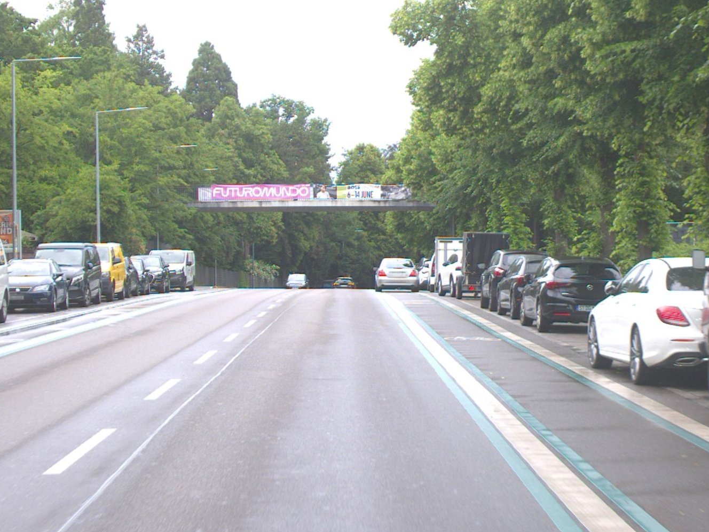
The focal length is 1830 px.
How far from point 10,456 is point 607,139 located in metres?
37.1

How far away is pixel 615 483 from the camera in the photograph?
1169cm

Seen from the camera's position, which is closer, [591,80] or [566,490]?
[566,490]

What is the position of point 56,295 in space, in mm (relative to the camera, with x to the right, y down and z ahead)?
(-8003, 772, 49198)

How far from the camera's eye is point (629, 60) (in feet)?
116

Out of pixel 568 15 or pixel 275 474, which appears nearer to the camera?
pixel 275 474

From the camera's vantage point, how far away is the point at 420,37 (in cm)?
5825

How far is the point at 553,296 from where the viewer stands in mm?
35434

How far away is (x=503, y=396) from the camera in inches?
726

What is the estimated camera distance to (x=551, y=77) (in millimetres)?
51348

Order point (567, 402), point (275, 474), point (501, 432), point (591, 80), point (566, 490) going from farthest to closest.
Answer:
point (591, 80)
point (567, 402)
point (501, 432)
point (275, 474)
point (566, 490)

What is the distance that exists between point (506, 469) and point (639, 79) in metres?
30.6

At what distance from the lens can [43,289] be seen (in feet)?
160

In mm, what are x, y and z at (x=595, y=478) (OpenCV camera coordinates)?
(1553, 1361, 11797)

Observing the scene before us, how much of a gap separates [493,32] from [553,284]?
24743 millimetres

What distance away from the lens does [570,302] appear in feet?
113

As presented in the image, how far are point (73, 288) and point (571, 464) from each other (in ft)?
125

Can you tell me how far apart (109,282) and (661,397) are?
37.8m

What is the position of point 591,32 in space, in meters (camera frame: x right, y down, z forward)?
(5.30, -5.18, 40.91)

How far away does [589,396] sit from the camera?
18.6 meters

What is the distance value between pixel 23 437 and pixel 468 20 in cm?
4476

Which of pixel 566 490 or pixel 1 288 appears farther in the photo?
pixel 1 288

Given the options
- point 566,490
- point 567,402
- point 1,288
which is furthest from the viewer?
point 1,288
